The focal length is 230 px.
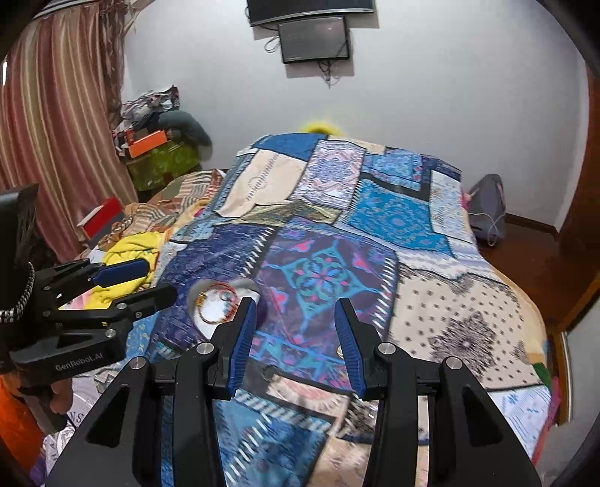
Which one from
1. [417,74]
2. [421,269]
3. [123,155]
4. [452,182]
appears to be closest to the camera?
[421,269]

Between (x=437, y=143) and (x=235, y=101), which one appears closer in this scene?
(x=437, y=143)

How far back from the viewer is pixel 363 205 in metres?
0.584

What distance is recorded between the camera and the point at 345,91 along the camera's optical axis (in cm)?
112.4

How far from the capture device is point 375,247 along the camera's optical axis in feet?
1.188

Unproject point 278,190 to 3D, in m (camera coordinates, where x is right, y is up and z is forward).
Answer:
(-0.040, 0.165, 0.648)

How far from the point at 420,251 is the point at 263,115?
4.605ft

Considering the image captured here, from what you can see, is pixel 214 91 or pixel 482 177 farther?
pixel 214 91

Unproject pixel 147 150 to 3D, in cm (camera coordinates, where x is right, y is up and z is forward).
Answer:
(-98.3, 66.6, 125.1)

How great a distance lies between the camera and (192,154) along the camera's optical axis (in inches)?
64.37

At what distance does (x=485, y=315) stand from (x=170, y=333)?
1.382 ft

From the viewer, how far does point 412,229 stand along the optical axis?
0.510 metres

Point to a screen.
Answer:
(315, 38)

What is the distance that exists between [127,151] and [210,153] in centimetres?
68.6

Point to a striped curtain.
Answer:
(56, 131)

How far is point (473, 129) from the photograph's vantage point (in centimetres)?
95.2

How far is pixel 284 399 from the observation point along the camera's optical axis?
0.208m

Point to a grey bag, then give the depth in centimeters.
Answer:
[486,206], 99.8 centimeters

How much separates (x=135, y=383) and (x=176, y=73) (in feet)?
6.718

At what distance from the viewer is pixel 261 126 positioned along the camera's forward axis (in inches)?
56.61
